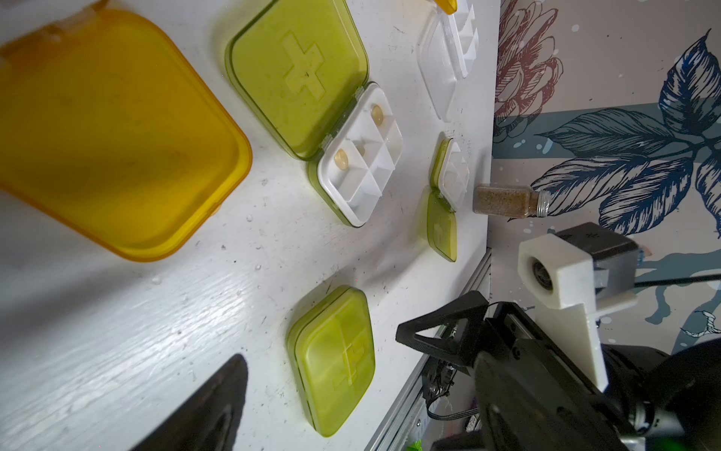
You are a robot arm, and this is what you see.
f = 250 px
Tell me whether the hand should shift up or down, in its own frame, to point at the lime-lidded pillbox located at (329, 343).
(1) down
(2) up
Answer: 1
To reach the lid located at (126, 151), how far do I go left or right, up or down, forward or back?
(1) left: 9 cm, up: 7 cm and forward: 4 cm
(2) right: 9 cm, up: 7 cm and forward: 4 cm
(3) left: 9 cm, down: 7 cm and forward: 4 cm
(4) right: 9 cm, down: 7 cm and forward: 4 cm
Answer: 1
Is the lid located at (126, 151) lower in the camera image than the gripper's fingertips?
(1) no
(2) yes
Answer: 1
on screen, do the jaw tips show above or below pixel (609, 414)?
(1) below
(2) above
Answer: 2
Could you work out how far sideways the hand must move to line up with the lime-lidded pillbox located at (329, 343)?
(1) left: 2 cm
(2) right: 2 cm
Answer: 1
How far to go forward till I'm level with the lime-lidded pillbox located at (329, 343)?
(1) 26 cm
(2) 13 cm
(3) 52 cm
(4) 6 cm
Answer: 4
